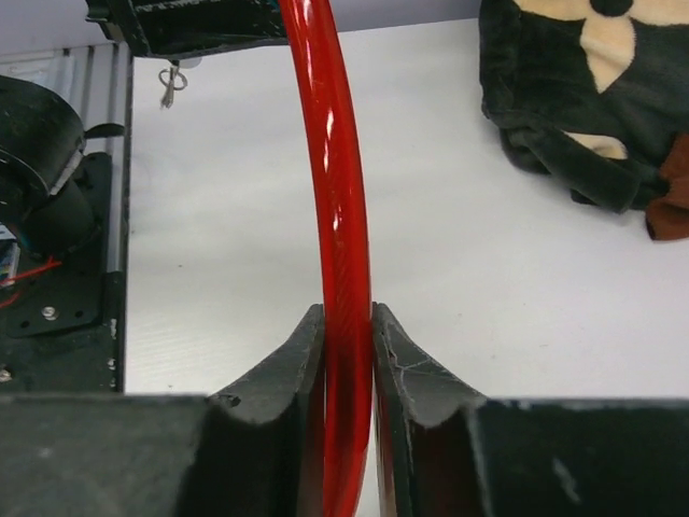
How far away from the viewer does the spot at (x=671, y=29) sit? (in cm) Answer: 39.2 centimetres, roughly.
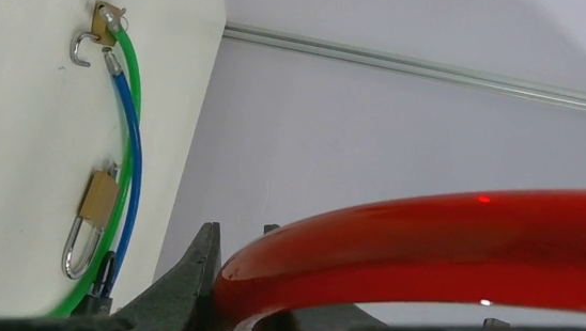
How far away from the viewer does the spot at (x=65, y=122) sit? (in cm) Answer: 38.8 centimetres, roughly.
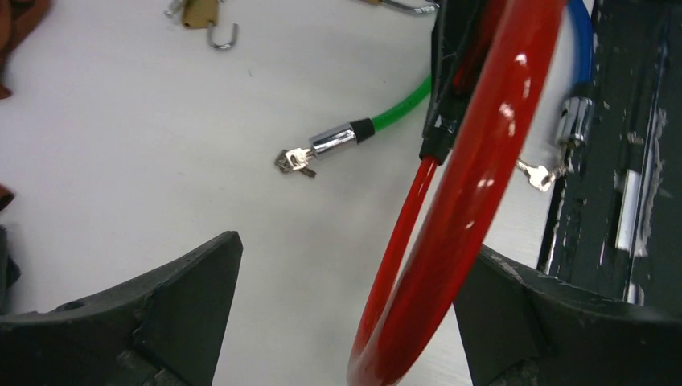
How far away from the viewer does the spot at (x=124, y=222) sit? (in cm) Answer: 32.0 centimetres, roughly.
